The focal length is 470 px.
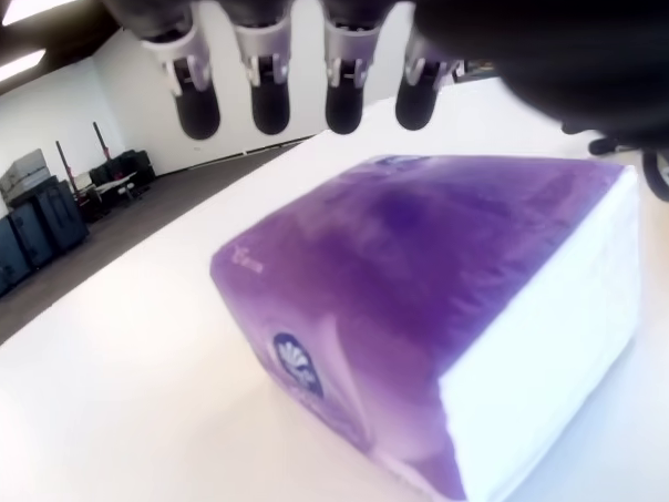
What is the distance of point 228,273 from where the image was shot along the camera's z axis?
0.162m

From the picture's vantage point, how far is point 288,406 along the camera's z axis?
0.640 ft

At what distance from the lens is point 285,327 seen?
5.36 inches

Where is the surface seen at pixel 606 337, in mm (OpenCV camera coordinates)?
(93, 29, 134)

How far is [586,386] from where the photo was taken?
133mm

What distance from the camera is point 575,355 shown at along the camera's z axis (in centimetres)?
12.1

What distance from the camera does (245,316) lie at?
0.157 m

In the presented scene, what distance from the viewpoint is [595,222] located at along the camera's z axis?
111mm

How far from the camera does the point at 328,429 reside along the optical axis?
174 millimetres

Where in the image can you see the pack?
(425, 308)
